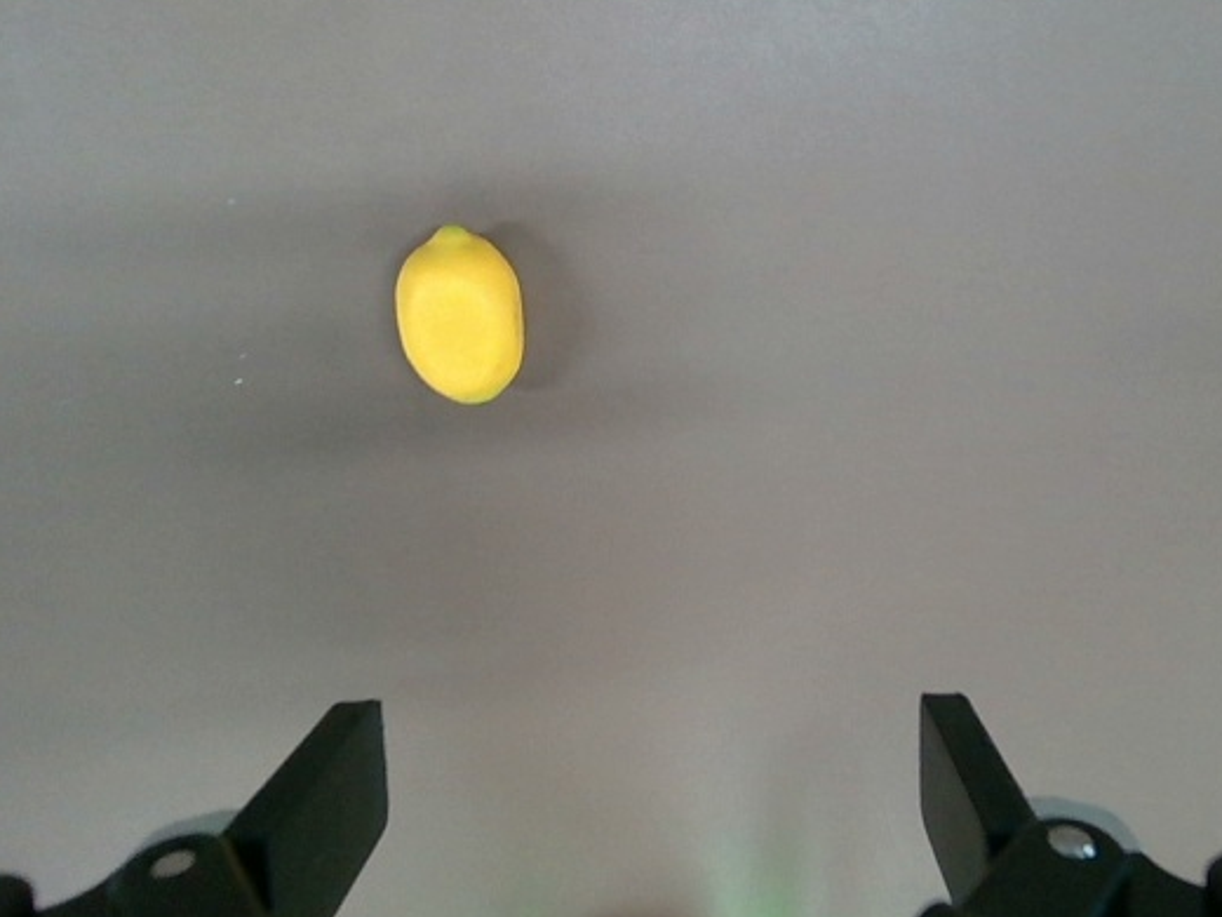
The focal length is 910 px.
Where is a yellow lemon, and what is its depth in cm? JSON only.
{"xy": [459, 313], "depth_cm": 44.1}
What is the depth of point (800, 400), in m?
0.521
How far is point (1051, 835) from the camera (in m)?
0.107
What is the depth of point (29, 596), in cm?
52.4
